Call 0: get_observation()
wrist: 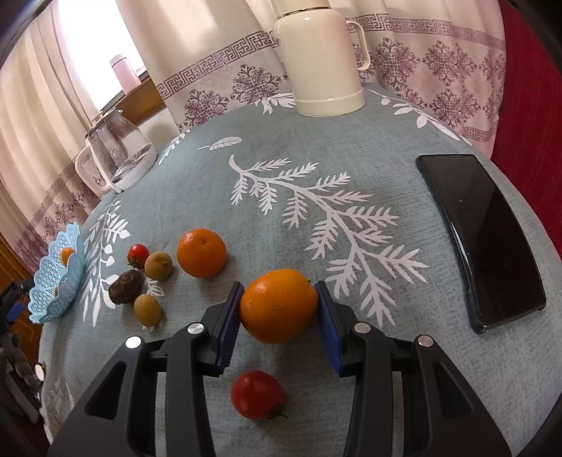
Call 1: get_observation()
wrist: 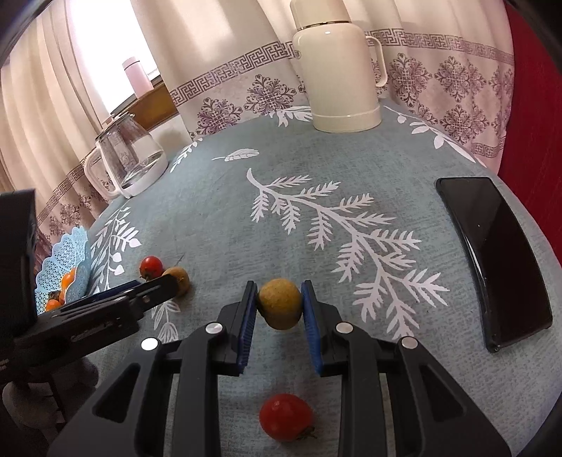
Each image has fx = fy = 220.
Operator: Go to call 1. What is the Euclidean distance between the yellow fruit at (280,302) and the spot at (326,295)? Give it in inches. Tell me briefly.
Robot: roughly 1.8 in
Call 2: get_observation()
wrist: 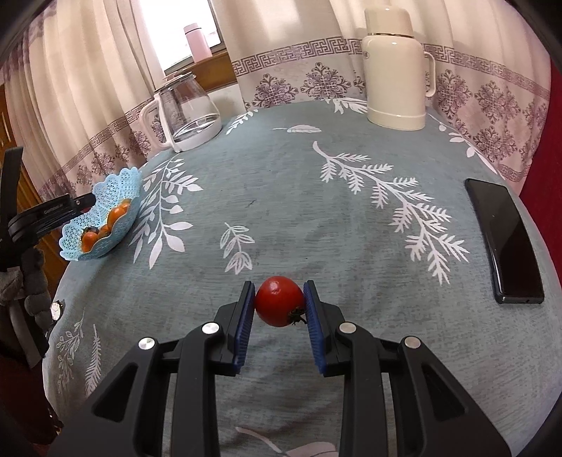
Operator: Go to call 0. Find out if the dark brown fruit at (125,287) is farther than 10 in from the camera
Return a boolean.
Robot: False
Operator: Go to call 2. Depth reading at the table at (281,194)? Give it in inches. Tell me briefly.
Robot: Somewhere near 10.1 in.
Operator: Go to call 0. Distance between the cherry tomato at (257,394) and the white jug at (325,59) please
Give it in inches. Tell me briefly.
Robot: About 14.5 in.
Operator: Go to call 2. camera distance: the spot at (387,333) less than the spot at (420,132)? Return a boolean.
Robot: True
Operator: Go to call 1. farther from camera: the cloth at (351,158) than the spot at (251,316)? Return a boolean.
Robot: True
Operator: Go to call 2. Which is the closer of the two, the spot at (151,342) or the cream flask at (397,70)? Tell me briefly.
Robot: The spot at (151,342).
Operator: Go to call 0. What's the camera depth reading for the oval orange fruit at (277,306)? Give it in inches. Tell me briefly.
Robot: Depth: 3.7 in.
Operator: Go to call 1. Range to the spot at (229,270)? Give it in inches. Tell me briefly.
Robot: Somewhere near 7.1 in.
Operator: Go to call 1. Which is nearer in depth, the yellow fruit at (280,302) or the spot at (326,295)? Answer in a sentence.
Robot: The closer one is the yellow fruit at (280,302).
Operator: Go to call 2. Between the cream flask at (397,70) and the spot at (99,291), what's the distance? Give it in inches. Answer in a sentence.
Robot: My estimate is 22.2 in.
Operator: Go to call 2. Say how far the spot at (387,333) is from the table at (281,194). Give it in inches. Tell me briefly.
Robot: Best guess: 7.5 in.
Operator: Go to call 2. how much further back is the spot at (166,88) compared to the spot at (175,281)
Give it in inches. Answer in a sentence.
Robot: It's 6.9 in deeper.
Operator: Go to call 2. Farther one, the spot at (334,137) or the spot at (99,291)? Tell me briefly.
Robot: Looks like the spot at (334,137).
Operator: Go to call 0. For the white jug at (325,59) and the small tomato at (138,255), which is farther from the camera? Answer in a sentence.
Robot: The white jug is the farther one.
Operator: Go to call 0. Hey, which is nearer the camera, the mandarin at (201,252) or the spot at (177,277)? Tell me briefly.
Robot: The mandarin at (201,252), it seems.
